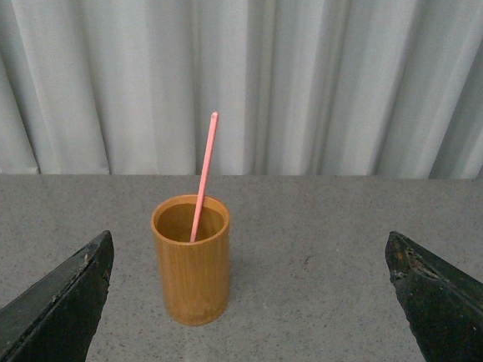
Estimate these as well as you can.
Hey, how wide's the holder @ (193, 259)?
About 0.076 m
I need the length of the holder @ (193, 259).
About 0.147 m
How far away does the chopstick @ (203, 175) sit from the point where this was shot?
About 0.369 m
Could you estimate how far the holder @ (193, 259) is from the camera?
About 0.324 m
